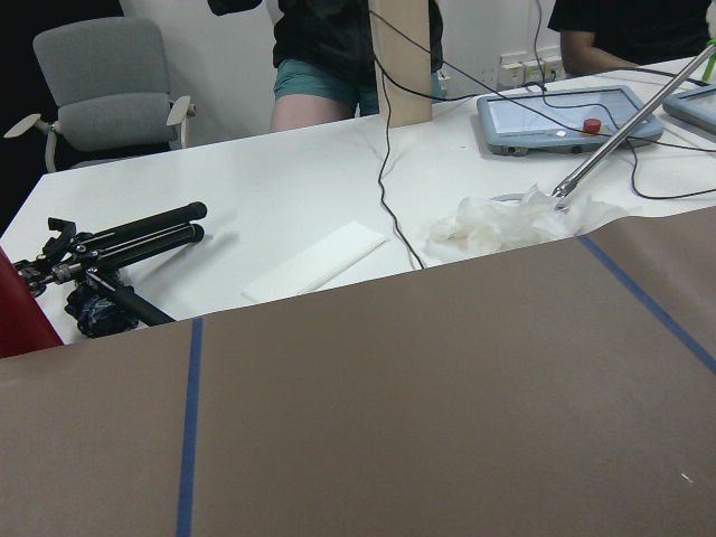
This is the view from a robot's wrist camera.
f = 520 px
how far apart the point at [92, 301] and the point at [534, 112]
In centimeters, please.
82.7 cm.
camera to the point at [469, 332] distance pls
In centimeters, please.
45.4 cm.
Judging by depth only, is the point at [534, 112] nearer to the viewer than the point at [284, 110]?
Yes.
